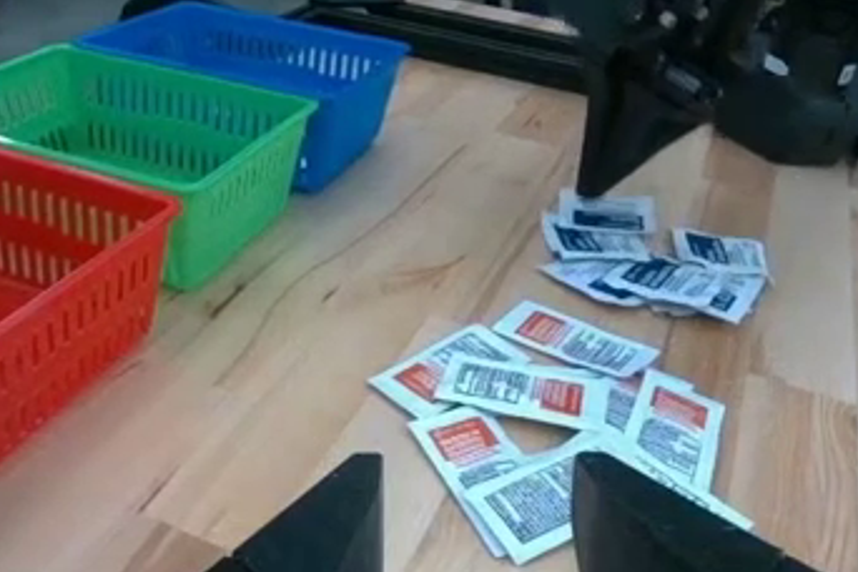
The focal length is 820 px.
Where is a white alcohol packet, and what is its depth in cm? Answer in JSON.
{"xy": [535, 324], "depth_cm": 35.0}
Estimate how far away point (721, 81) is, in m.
0.37
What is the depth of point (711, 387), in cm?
32.8
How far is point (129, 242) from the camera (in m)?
0.27
